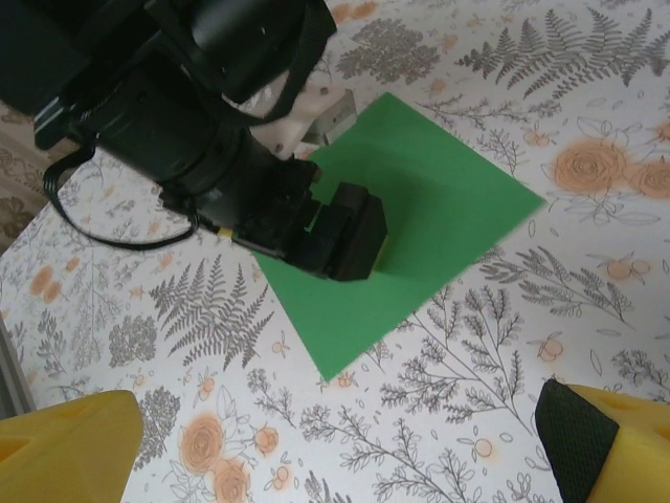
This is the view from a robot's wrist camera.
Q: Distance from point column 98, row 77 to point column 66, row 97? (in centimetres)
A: 1.5 cm
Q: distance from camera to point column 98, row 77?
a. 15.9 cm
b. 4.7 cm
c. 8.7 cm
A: a. 15.9 cm
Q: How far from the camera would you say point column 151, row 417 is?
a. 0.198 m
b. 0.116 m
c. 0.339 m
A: c. 0.339 m
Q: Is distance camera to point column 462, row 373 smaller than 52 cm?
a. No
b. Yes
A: b. Yes
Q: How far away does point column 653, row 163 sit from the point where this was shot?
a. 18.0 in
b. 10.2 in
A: b. 10.2 in
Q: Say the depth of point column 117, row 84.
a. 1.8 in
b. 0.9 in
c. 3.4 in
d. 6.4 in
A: d. 6.4 in
